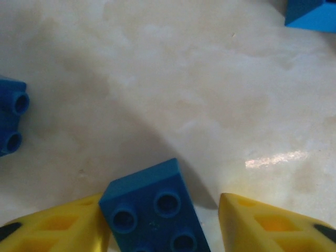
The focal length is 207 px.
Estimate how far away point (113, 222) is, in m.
0.070
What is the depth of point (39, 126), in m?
0.088
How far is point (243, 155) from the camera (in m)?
0.091
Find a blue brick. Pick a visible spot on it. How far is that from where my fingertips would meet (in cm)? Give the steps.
Where the fingertips would meet: at (166, 203), depth ≈ 9.4 cm
Blue brick: at (152, 215), depth ≈ 7.1 cm
Forward = object depth − fingertip depth = 7.1 − 9.4 = -2.3 cm
Right of the fingertips ≈ -0.5 cm
Down from the fingertips ≈ -0.4 cm
Straight-line distance = √(forward² + right² + down²) = √((-2.3)² + (-0.5)² + (-0.4)²) = 2.4 cm
